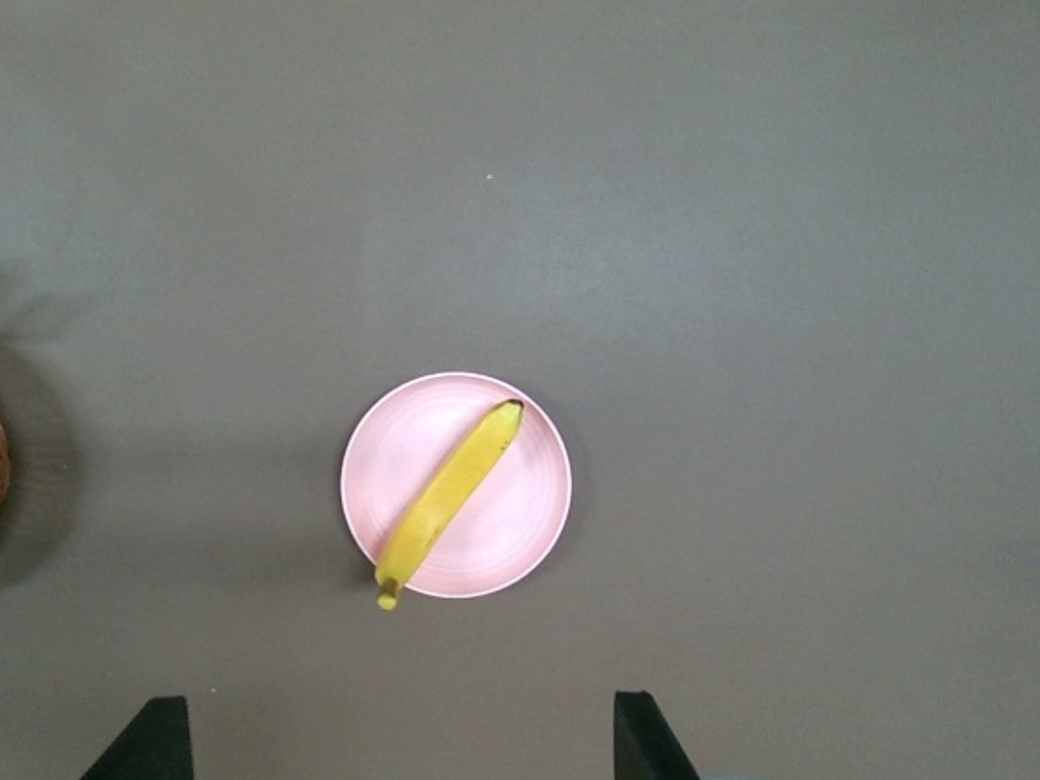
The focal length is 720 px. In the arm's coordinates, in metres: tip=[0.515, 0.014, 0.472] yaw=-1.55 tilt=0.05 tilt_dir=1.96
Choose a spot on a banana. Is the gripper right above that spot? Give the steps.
Banana: pixel (468, 465)
Spot straight below the gripper: (455, 442)
Error right in the image ~ 0.012 m
Error up in the image ~ -0.015 m
Image right, in the arm's axes = (cos(yaw), sin(yaw)) = (cos(-1.55), sin(-1.55)) = (0.021, -1.000)
Image up, in the arm's axes = (-sin(yaw), cos(yaw)) = (1.000, 0.021)
Move = error right * image right + error up * image up = 0.012 * (0.021, -1.000) + (-0.015) * (1.000, 0.021) = (-0.015, -0.012) m
Goal = tip + move = (0.515, 0.014) + (-0.015, -0.012) = (0.500, 0.002) m
Length of the move = sqrt((-0.015)**2 + (-0.012)**2) = 0.019 m
Lined up (within 0.02 m)? 0.019 < 0.02, so yes
